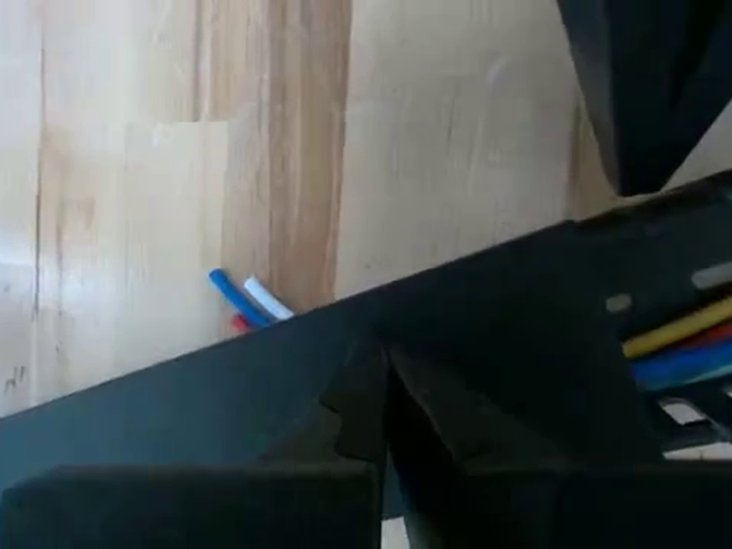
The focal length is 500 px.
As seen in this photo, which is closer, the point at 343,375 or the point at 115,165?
the point at 343,375

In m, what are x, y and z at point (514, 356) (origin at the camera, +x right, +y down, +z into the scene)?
(0.030, 0.017, 0.102)

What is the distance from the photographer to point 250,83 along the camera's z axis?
159 millimetres

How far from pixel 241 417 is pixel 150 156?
4.07 inches

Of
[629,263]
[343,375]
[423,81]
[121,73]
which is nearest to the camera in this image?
[343,375]

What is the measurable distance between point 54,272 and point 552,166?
0.583ft

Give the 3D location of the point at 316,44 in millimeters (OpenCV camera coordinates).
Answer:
(-16, -72, 154)

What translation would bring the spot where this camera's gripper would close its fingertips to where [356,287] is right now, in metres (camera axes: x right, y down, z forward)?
(-0.008, -0.015, 0.043)

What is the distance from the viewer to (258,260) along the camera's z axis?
0.160 metres

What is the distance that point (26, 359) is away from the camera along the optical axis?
7.31 inches

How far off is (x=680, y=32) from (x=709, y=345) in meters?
0.069

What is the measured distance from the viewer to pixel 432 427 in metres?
0.069

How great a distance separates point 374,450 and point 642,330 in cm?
8.9

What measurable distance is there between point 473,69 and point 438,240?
50 mm

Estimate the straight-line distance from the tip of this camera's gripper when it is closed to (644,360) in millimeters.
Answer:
62

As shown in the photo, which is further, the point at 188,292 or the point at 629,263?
the point at 188,292

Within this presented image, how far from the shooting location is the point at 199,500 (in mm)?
34

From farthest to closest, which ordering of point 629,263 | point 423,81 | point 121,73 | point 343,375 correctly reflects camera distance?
1. point 121,73
2. point 423,81
3. point 629,263
4. point 343,375

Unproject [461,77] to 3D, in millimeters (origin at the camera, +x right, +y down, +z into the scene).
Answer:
(27, -57, 144)

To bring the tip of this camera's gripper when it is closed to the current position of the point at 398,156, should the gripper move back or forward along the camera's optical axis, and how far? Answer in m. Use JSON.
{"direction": "forward", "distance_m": 0.039}

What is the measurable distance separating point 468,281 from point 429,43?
81 millimetres

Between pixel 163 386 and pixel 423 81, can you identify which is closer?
pixel 163 386

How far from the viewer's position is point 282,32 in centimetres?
15.6

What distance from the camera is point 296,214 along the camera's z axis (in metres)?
0.157

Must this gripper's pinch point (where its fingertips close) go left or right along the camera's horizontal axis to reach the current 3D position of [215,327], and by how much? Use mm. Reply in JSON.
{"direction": "left", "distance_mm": 56}

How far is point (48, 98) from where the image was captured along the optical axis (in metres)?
0.179

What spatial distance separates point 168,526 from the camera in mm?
35
